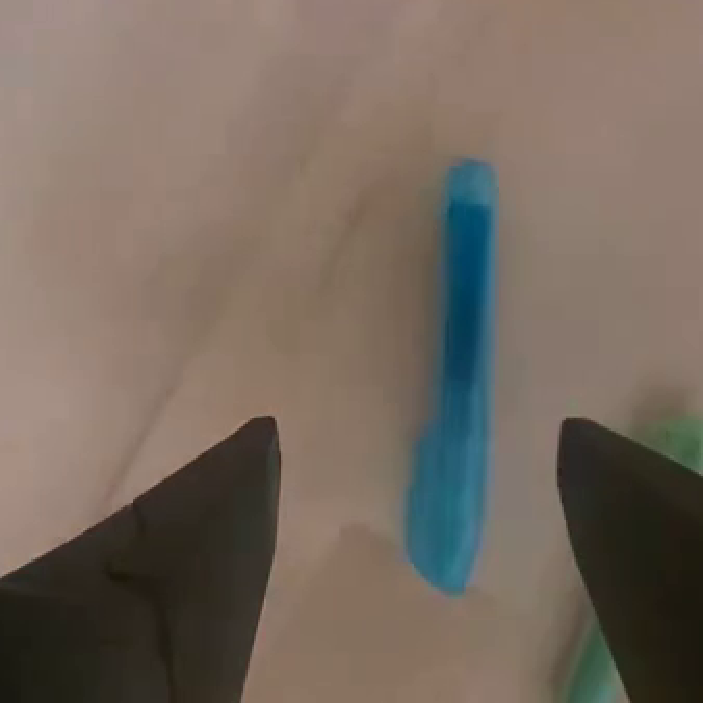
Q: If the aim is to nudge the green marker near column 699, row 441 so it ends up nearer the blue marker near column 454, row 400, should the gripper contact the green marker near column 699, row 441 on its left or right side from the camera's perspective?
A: Right
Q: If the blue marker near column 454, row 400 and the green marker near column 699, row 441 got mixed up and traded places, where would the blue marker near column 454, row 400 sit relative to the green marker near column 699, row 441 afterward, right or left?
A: Right
